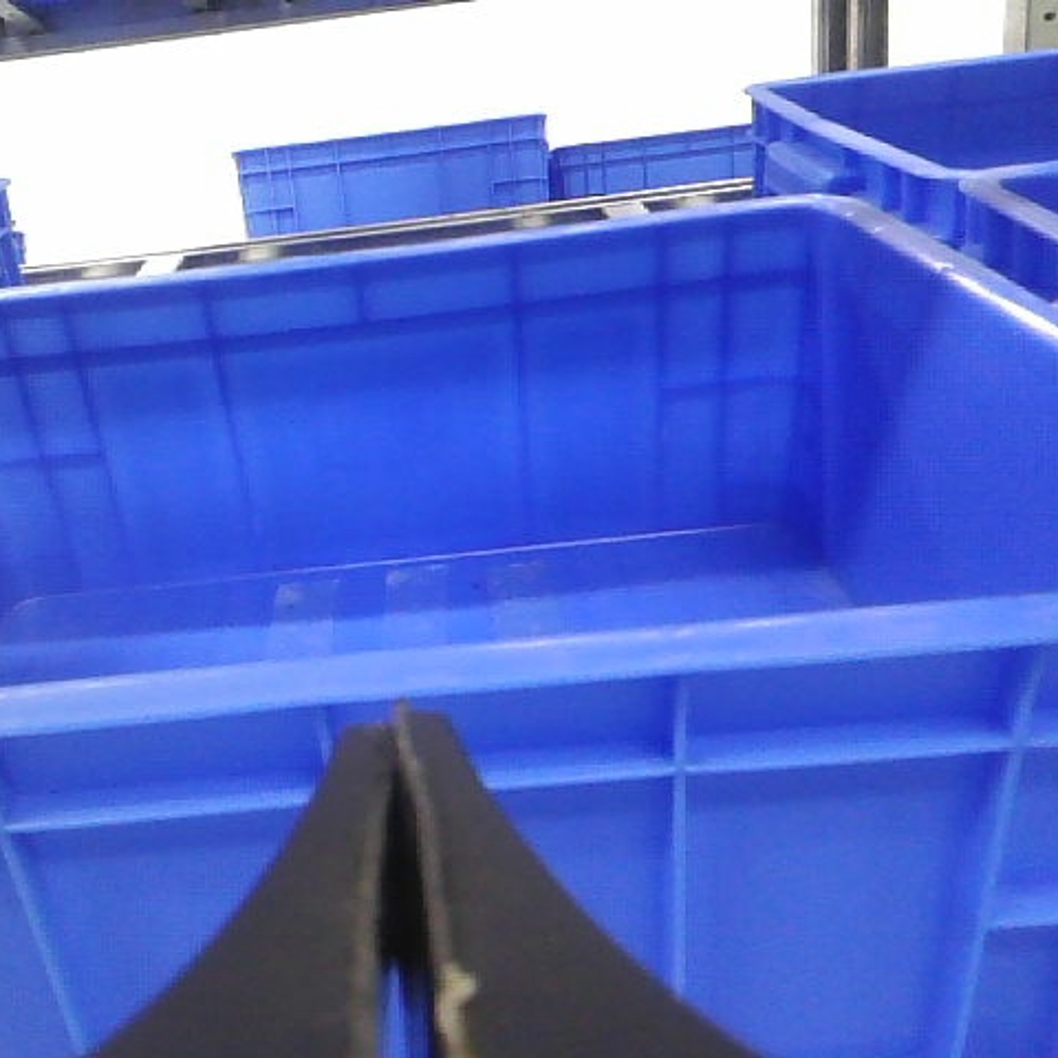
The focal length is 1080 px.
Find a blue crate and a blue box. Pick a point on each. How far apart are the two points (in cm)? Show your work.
Blue crate: pixel (481, 164), depth ≈ 151.3 cm
Blue box: pixel (702, 155), depth ≈ 185.7 cm
Difference in the image plane ≈ 42.5 cm
Depth difference = 185.7 - 151.3 = 34.4 cm
Total distance = √(difference in the image plane² + depth difference²) = √(42.5² + 34.4²) = 54.7 cm
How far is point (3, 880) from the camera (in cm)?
23.3
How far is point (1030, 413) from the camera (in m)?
0.324
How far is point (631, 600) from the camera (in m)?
0.501
